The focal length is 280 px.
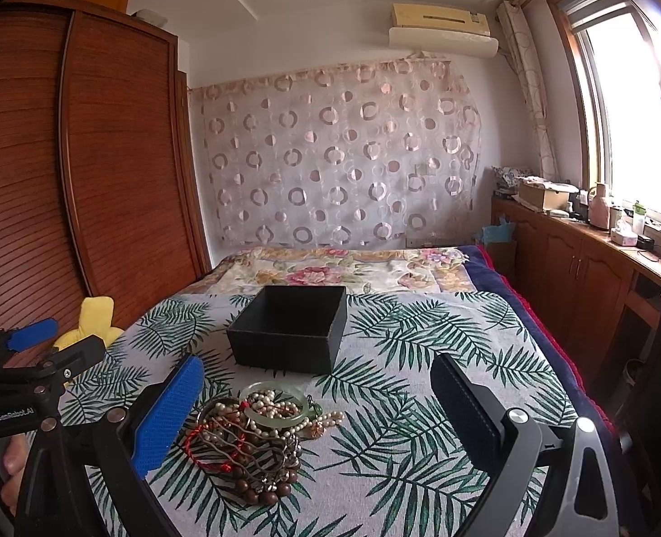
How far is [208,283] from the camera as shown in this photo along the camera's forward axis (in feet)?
3.997

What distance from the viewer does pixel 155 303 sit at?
1076 millimetres

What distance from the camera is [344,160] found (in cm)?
204.2

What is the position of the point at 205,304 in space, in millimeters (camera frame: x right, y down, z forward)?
(-245, 69, 506)

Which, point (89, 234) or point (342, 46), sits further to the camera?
point (342, 46)

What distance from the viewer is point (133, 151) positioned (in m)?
0.900

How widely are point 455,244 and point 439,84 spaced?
1309 mm

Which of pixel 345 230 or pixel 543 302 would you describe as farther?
pixel 345 230

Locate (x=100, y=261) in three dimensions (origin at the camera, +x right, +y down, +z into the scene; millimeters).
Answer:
(-839, -37, 766)

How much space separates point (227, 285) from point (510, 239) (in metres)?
1.784

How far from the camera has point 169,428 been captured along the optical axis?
72mm

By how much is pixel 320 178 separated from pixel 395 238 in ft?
2.522

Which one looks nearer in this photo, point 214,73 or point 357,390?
point 357,390

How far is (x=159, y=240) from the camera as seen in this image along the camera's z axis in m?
1.128

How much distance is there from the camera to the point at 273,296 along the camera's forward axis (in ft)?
1.371

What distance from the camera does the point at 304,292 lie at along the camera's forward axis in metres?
0.409

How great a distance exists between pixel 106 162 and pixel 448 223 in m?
2.242
